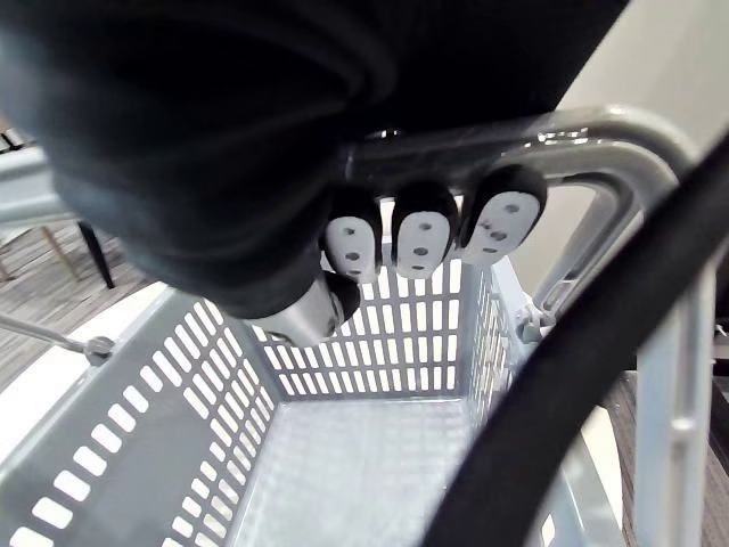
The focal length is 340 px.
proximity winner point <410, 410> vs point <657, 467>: Point <657, 467>.
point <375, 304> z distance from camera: 31.4cm.
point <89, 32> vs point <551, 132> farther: Point <551, 132>.
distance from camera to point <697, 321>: 7.0cm.
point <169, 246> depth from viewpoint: 6.1cm.
